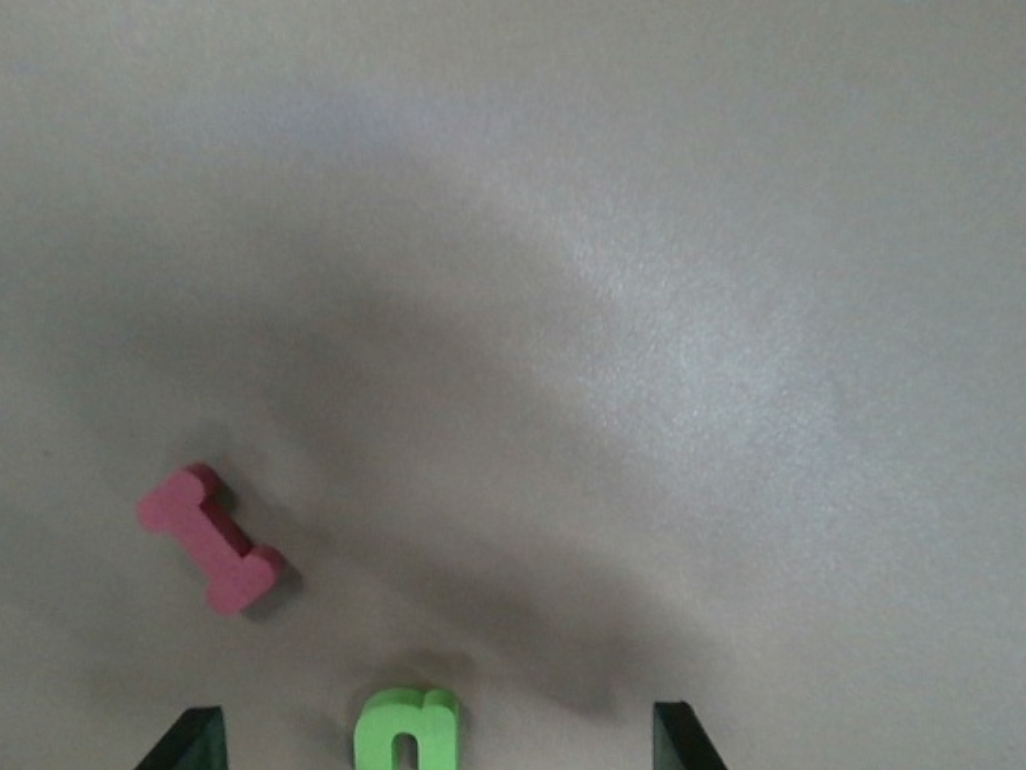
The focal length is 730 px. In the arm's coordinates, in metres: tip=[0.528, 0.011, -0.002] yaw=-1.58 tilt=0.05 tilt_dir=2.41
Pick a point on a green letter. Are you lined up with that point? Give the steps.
Green letter: at (429, 716)
Where the gripper would land: (441, 716)
Gap right in the image ≈ -0.003 m
Gap up in the image ≈ 0.001 m
Image right, in the arm's axes = (cos(yaw), sin(yaw)) = (cos(-1.58), sin(-1.58)) = (-0.009, -1.000)
Image up, in the arm's axes = (-sin(yaw), cos(yaw)) = (1.000, -0.009)
Move = gap right × image right + gap up × image up = -0.003 × (-0.009, -1.000) + 0.001 × (1.000, -0.009) = (0.001, 0.003) m
Goal = tip + move = (0.528, 0.011) + (0.001, 0.003) = (0.529, 0.014) m
Distance to move = √(0.001² + 0.003²) = 0.003 m
Lined up (within 0.02 m)? 0.003 < 0.02, so yes
